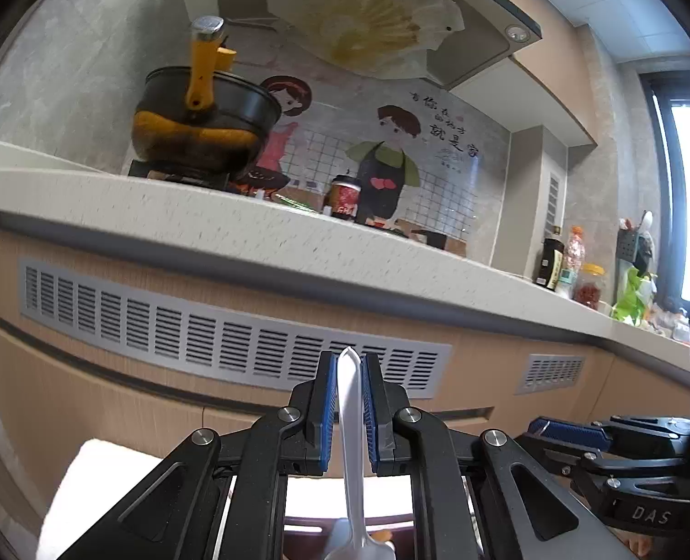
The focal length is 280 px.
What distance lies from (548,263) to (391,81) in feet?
2.725

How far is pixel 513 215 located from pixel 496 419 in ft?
2.719

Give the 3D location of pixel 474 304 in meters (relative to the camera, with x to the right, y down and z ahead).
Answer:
(0.152, 0.028, 0.306)

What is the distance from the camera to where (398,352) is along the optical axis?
31.6 cm

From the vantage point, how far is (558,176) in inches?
32.80

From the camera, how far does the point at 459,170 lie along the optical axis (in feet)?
3.030

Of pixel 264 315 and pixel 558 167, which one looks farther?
pixel 558 167

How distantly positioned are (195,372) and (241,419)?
3.12 inches

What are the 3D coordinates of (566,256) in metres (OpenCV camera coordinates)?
(0.771, -0.085, 0.755)

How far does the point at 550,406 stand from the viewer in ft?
1.517

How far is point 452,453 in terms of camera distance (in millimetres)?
60

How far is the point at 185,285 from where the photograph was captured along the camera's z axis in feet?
0.797

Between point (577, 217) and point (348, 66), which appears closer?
point (348, 66)

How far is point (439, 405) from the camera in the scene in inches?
13.86

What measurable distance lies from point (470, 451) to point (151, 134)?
21.17 inches

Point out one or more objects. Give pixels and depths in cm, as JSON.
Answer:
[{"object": "white plastic spoon", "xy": [351, 456], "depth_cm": 10.2}]

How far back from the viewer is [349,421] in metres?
0.109

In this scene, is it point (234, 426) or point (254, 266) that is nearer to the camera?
point (254, 266)
